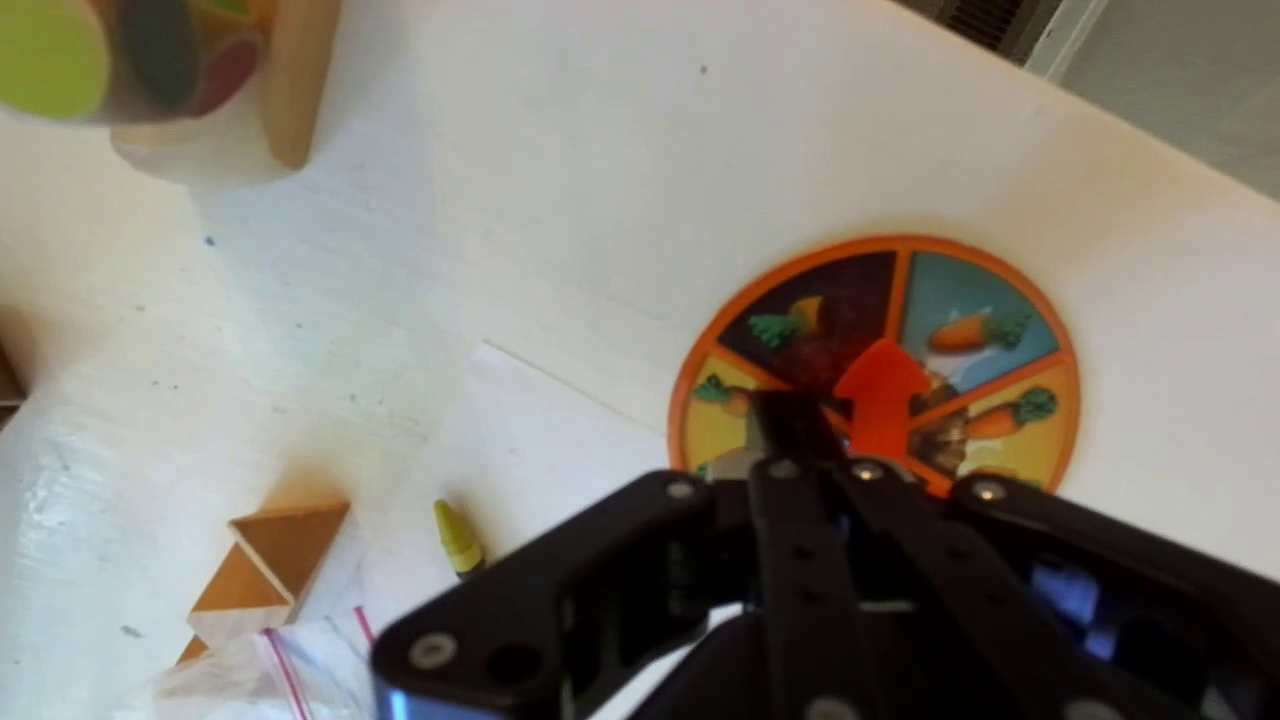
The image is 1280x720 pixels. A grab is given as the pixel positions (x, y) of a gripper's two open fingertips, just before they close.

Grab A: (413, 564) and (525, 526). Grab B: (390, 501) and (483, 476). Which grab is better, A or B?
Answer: A

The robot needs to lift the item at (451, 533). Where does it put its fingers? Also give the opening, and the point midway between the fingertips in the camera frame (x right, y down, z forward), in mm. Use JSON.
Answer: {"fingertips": [[400, 551], [530, 523]], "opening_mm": 35, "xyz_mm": [-45, 44, 185]}

